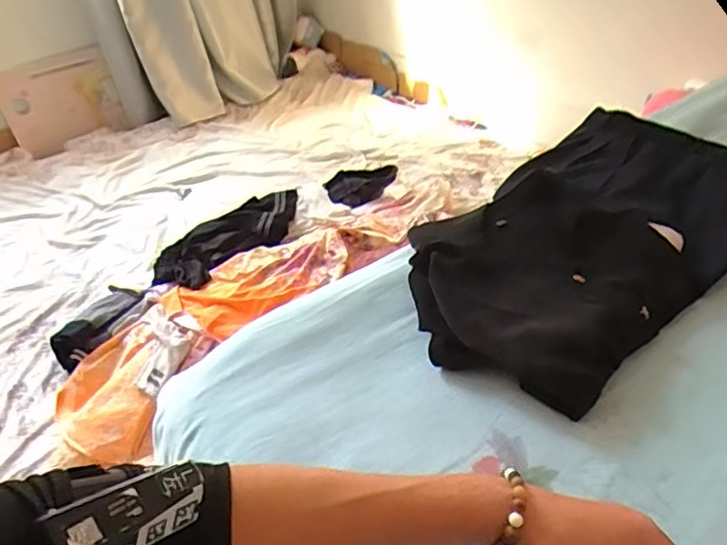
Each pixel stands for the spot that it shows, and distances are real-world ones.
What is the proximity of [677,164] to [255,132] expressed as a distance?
1.679 meters

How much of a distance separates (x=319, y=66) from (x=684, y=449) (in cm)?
224.2

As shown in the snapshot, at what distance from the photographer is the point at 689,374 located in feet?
1.773

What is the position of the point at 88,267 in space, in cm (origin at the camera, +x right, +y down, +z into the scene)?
(-82.2, -1.4, 168.5)

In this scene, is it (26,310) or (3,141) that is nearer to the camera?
(26,310)

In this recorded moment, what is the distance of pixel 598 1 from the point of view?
1591 mm

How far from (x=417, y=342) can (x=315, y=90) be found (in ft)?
6.848

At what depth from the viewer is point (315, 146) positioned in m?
2.052

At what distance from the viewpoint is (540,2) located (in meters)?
1.593

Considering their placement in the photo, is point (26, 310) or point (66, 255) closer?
point (26, 310)

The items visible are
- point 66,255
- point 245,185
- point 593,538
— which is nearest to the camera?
point 593,538

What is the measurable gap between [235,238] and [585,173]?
0.834 meters

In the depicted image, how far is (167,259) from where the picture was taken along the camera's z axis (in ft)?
4.569

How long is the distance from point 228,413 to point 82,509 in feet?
0.994

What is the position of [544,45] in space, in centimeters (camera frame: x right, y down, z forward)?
(54.4, -68.1, 169.5)

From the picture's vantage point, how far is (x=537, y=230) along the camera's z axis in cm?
67.2

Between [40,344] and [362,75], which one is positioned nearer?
[40,344]

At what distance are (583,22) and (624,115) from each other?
0.967 meters

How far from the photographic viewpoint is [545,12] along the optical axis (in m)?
1.610

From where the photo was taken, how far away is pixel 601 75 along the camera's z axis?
5.789 ft

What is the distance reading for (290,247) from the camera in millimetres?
1309

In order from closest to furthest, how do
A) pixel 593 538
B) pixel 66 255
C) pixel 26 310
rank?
pixel 593 538
pixel 26 310
pixel 66 255

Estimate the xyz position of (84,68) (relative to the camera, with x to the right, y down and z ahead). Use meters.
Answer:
(-1.044, -0.765, 2.115)
